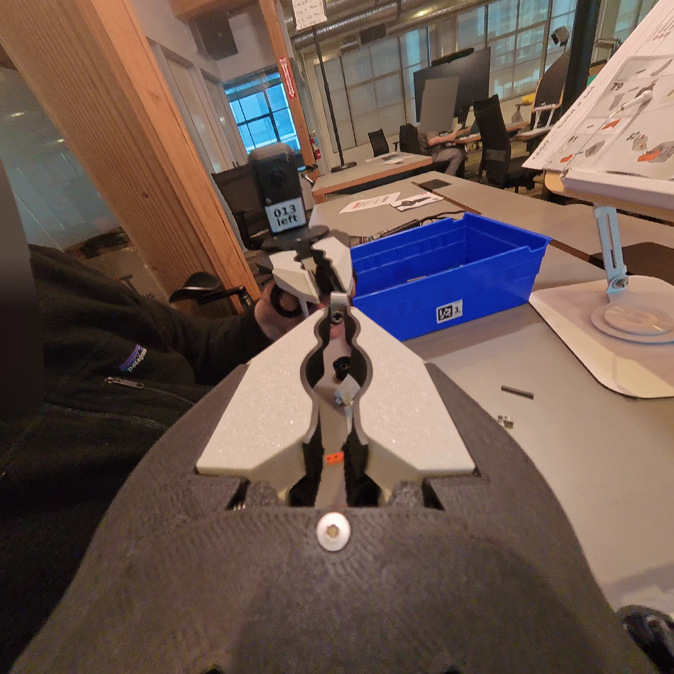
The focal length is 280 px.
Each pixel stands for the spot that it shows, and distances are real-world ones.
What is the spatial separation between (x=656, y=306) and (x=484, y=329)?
0.201 metres

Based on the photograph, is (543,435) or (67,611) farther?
(543,435)

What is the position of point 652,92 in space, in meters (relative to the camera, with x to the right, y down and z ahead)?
(0.334, -0.259, 0.299)

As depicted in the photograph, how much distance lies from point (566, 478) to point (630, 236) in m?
0.541

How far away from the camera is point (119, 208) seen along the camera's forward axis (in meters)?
0.612

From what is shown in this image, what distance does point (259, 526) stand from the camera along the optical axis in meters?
0.050

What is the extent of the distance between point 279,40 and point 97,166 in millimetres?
5003

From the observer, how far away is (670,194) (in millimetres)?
230

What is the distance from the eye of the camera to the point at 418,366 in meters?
0.094

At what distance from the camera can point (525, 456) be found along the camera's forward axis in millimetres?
67

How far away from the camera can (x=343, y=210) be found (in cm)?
143.1

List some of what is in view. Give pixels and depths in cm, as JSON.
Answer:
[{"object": "small grey beam", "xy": [337, 302], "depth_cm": 14.2}, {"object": "bench", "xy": [510, 364], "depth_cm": 35.3}]

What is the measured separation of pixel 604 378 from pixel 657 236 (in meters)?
0.408

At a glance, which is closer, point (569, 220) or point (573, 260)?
point (573, 260)

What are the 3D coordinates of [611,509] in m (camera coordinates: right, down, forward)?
(0.211, 0.133, 0.217)

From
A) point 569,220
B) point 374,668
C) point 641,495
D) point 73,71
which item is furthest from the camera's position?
point 569,220

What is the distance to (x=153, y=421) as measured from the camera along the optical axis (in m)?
0.286

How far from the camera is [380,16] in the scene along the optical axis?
492.0 centimetres
